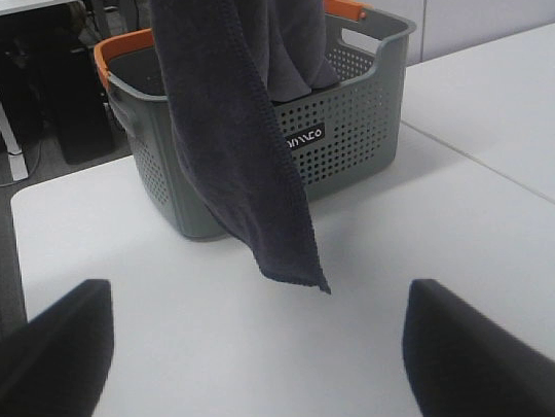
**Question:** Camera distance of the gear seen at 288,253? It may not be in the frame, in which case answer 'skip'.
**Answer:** skip

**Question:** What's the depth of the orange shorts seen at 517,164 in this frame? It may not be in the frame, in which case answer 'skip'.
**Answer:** skip

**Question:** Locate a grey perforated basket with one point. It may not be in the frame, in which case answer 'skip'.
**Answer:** 341,128

